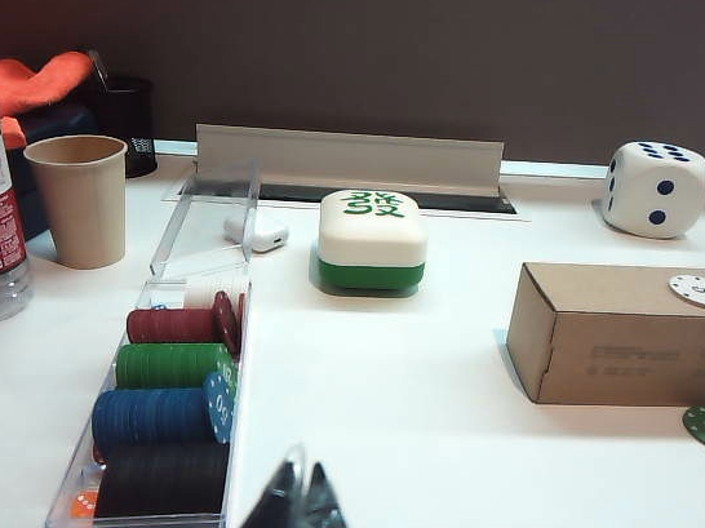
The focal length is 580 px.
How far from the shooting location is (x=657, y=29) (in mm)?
665

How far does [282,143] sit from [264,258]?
226 millimetres

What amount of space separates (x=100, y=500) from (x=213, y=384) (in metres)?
0.072

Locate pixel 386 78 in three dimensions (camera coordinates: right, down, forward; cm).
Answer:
(4.1, -22.1, 69.3)

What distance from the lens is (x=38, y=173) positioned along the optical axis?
1.445 feet

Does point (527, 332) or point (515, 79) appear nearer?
point (527, 332)

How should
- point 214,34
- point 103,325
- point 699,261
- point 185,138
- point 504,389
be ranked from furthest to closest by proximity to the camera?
point 185,138, point 214,34, point 699,261, point 103,325, point 504,389

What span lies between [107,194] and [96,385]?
167mm

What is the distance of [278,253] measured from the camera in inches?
20.73

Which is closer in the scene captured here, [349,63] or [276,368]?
[276,368]

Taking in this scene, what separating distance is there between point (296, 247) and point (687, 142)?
52.7 cm

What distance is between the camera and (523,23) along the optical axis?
26.10 inches

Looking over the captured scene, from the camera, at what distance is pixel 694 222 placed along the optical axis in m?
0.601

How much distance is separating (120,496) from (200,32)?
56.0 centimetres

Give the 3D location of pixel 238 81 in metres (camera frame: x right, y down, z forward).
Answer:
(-0.136, -0.217, 0.696)

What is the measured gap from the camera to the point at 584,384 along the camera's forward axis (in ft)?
1.183

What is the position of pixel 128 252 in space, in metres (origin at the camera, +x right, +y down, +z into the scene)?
(-0.194, -0.010, 0.512)

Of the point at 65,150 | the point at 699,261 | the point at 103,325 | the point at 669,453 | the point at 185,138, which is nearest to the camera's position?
the point at 669,453

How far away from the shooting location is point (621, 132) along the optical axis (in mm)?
725

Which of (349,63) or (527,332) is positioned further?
(349,63)

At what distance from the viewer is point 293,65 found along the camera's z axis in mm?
687

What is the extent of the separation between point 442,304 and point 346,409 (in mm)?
147

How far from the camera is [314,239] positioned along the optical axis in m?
0.559
